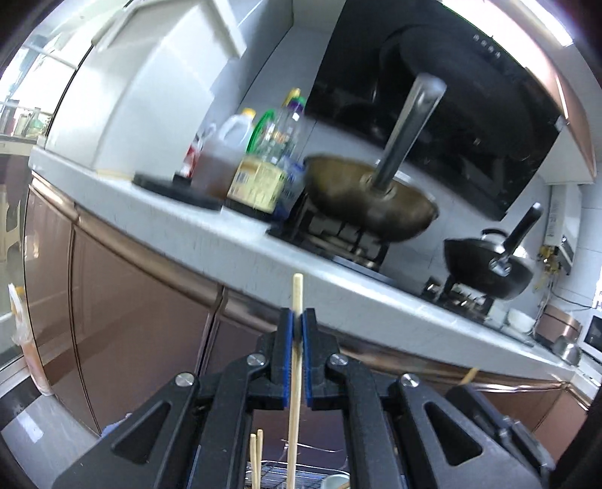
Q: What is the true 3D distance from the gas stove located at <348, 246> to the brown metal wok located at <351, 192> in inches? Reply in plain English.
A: 5.3 in or so.
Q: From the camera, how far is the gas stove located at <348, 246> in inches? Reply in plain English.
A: Roughly 19.2 in from the viewpoint.
